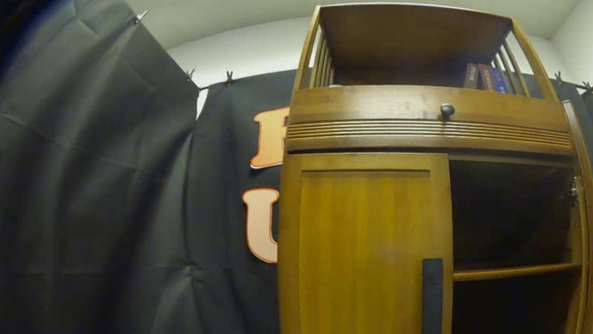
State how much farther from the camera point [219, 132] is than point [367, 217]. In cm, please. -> 90.0
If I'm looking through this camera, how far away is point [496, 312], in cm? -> 53.5
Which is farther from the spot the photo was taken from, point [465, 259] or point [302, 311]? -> point [465, 259]
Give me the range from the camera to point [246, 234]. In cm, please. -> 107.3
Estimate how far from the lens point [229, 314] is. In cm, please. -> 100.4
